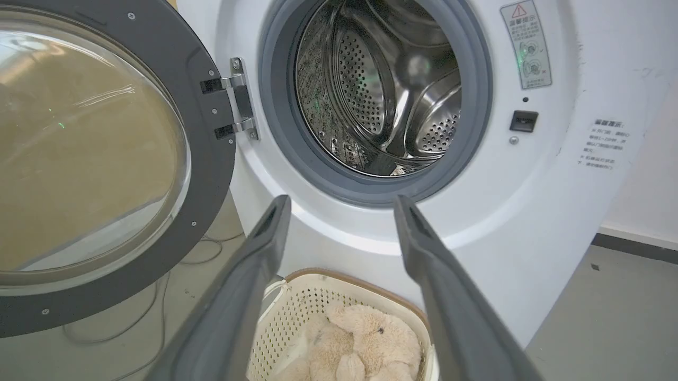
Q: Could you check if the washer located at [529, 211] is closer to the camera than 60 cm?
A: Yes
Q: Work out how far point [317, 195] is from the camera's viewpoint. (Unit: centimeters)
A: Maybe 48.3 cm.
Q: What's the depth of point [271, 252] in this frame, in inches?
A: Approximately 3.4 in.
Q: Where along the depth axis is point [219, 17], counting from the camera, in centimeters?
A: Somewhere near 38.4 cm.
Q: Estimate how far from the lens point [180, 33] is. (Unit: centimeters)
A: It's roughly 33.8 cm from the lens.
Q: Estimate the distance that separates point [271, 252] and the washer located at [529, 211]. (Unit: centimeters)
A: Around 32.1 cm.
